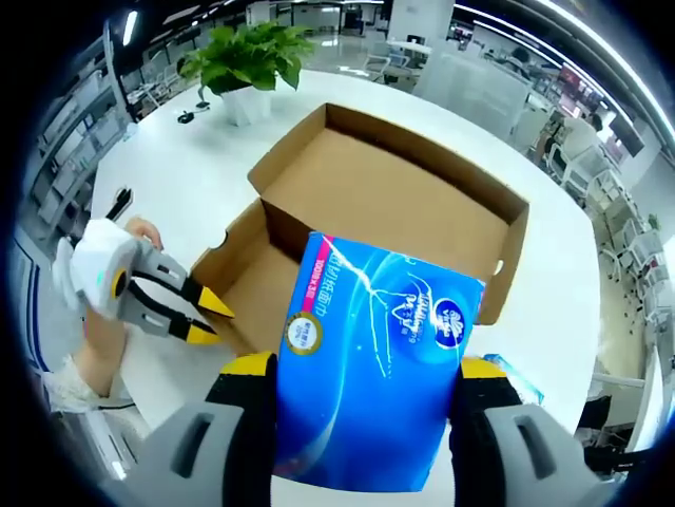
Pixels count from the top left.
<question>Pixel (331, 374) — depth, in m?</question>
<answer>It's roughly 0.081 metres from the lens.</answer>
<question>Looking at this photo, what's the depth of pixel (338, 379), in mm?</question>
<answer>Approximately 80 millimetres.</answer>
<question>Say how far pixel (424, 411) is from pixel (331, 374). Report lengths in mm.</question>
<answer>Around 44 millimetres, point to point.</answer>
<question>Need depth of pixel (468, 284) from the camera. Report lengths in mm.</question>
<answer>Pixel (468, 284) sits about 92 millimetres away.</answer>
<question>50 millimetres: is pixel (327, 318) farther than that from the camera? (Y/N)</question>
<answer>Y</answer>
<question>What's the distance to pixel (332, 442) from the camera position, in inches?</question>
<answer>About 2.7 inches.</answer>
